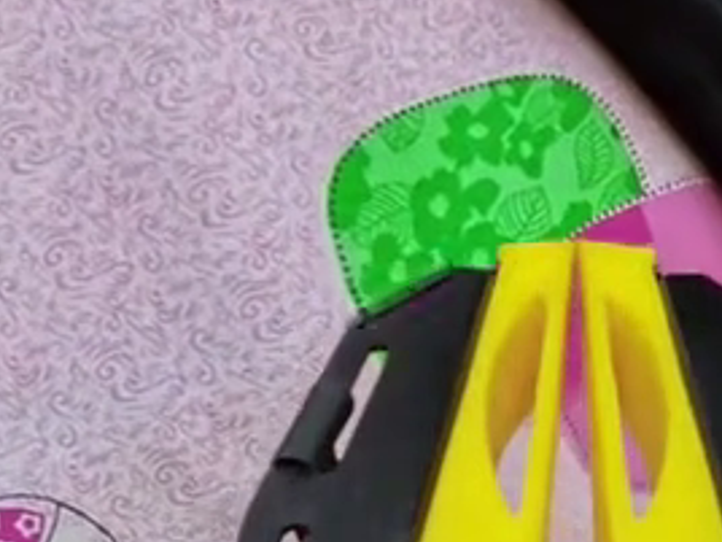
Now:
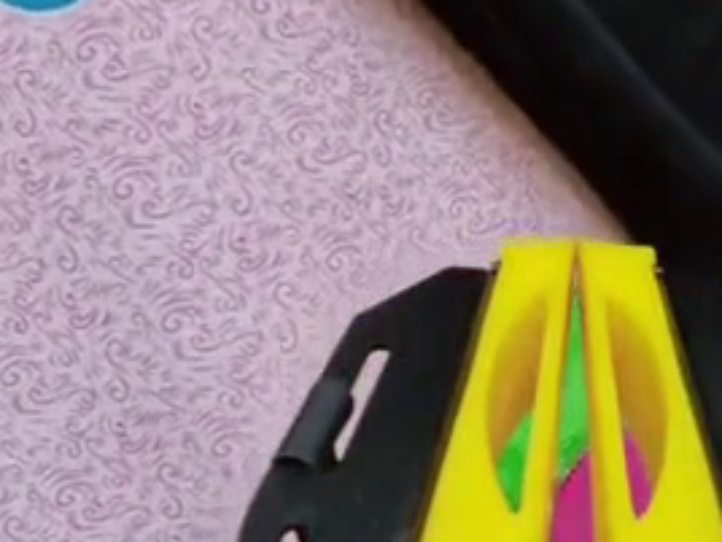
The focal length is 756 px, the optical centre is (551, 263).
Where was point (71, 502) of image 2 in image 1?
[59, 262]
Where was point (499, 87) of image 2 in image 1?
out of view
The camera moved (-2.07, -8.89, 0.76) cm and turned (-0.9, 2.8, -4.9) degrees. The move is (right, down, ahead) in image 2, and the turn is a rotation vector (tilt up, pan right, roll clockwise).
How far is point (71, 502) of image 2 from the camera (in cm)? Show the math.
Match in image 1: (59, 262)
Lens distortion: too large to triangulate
Depth by eye ≈ 19.3 cm
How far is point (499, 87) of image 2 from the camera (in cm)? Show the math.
Match in image 1: out of view, so can't triangulate
Depth by eye ≈ 26.7 cm
